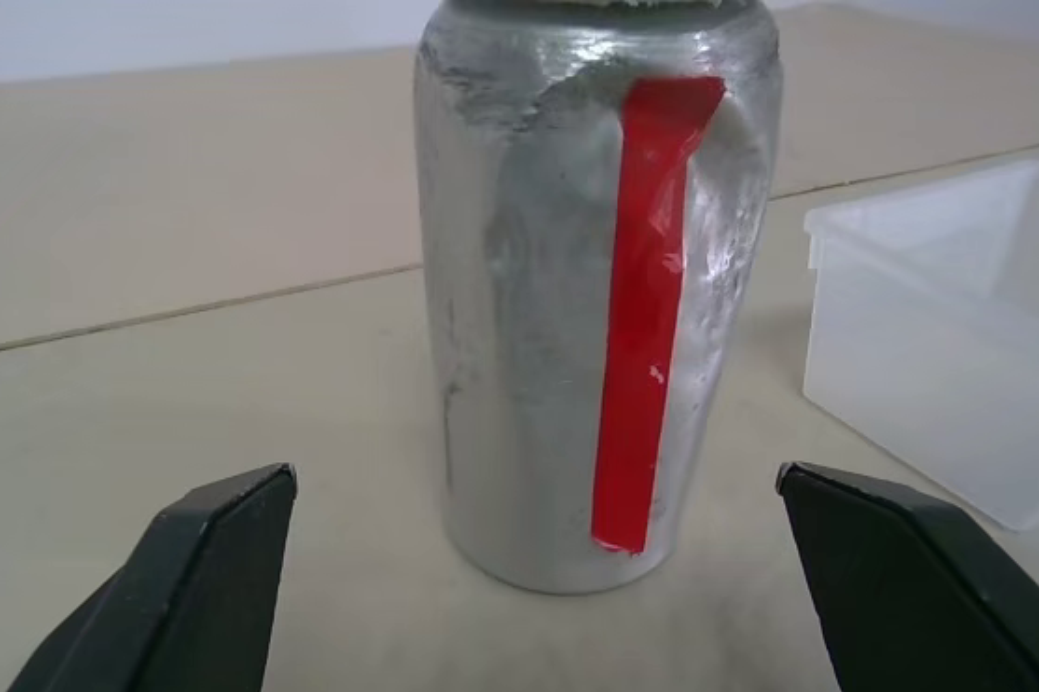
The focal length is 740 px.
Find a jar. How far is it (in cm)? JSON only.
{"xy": [590, 318], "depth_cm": 10.8}
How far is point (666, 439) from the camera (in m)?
0.124
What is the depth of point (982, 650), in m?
0.065
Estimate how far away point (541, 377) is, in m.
0.116
